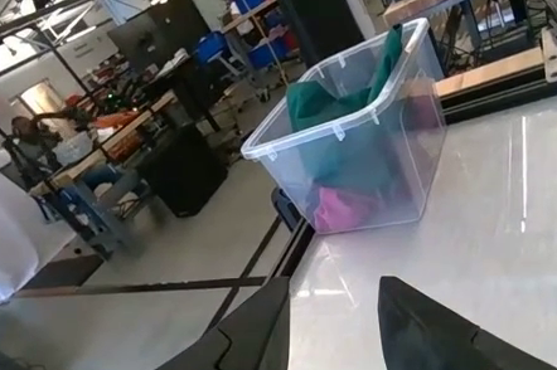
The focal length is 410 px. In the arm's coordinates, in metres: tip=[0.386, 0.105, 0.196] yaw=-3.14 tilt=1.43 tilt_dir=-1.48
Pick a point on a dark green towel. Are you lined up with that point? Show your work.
Dark green towel: pixel (353, 168)
Where the gripper would land if lowered vertically: below the image
Error right in the image ~ -0.007 m
Error up in the image ~ 0.320 m
Image right, in the arm's axes = (cos(yaw), sin(yaw)) = (cos(-3.14), sin(-3.14)) = (-1.000, -0.002)
Image up, in the arm's axes = (-sin(yaw), cos(yaw)) = (0.002, -1.000)
Move = error right * image right + error up * image up = -0.007 * (-1.000, -0.002) + 0.320 * (0.002, -1.000) = (0.008, -0.320) m
Target = tip + move = (0.386, 0.105) + (0.008, -0.320) = (0.394, -0.215) m
Distance to move = sqrt(0.008**2 + (-0.320)**2) = 0.320 m
Lined up (within 0.02 m)? 0.320 >= 0.02, so no
